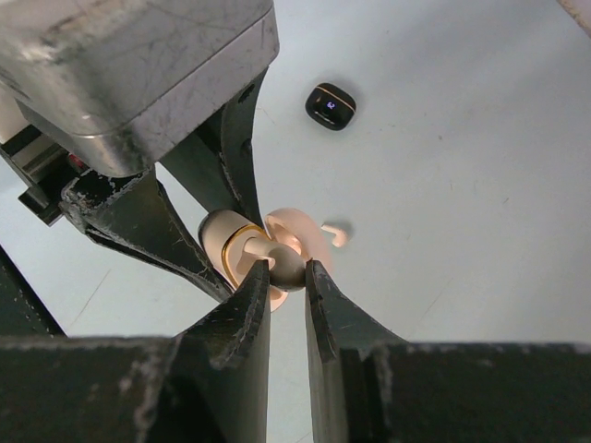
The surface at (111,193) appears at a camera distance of 102 mm.
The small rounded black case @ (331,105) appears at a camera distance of 438 mm.
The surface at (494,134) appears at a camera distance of 474 mm.
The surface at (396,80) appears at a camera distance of 473 mm.
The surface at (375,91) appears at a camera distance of 468 mm.
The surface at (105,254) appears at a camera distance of 414 mm.
